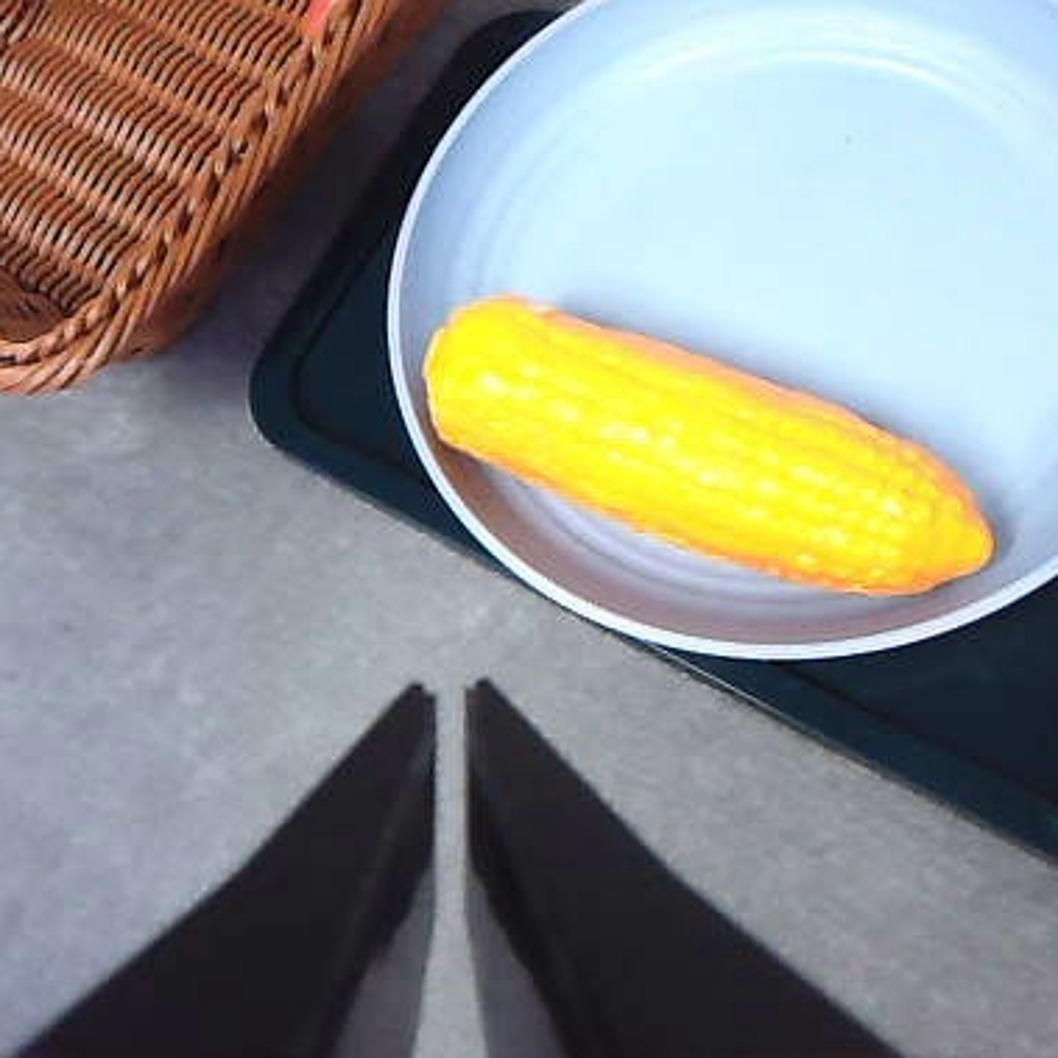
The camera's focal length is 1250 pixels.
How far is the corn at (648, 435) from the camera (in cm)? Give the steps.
Actual span ≈ 13.4 cm
Edge pixels: (429, 357), (989, 557)
Span in the image = √((989 - 429)² + (557 - 357)²) = 595 px
Distance = focal length × actual span / span in the image = 1250 × 13.4 / 595 = 28.2 cm
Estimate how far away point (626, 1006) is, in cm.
6.9
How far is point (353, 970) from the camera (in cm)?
7.4
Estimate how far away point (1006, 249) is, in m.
0.32
